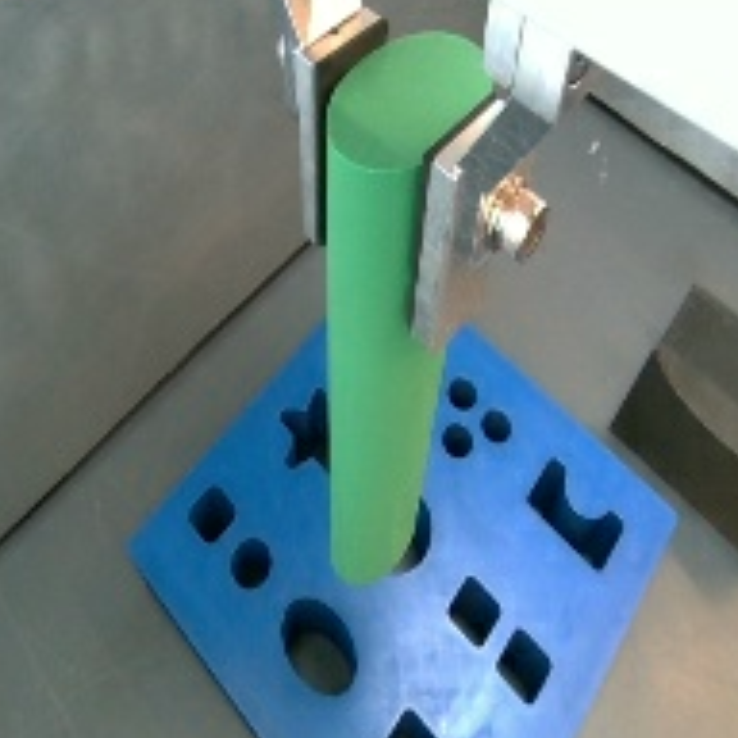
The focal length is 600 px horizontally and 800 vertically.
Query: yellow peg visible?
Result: no
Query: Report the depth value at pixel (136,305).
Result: 0.416 m
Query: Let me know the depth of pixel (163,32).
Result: 0.412 m
